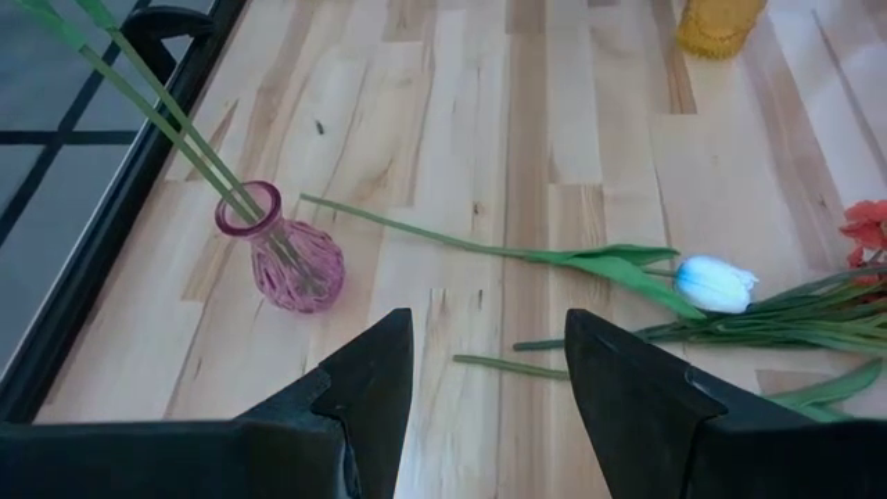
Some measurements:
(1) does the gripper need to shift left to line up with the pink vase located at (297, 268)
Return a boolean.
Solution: true
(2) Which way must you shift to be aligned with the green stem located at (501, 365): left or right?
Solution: I'm going with right.
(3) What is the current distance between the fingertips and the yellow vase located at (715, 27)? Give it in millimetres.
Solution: My estimate: 438 millimetres.
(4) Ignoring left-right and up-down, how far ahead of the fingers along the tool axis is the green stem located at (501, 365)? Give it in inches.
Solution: Approximately 6.5 inches.
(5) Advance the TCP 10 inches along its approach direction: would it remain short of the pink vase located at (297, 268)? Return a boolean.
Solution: false
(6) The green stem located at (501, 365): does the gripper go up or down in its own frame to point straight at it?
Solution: To aim directly at the green stem located at (501, 365), the end effector must shift, in its own frame, down.
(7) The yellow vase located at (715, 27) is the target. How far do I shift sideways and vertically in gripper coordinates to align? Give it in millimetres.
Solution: Go 232 millimetres to the right and 112 millimetres up.
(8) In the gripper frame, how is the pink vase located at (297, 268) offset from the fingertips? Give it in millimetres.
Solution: Measured from the fingertips in the gripper's own frame, the pink vase located at (297, 268) lies 107 millimetres to the left, 51 millimetres down and 169 millimetres forward.
